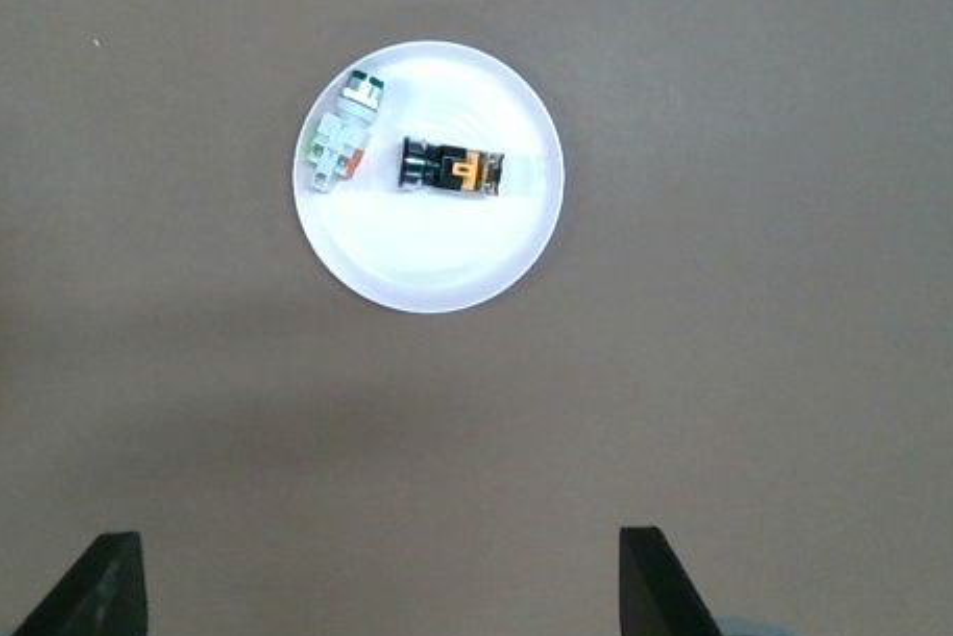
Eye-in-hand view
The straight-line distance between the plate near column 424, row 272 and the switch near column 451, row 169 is 0.082 m.
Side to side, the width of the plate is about 0.185 m.
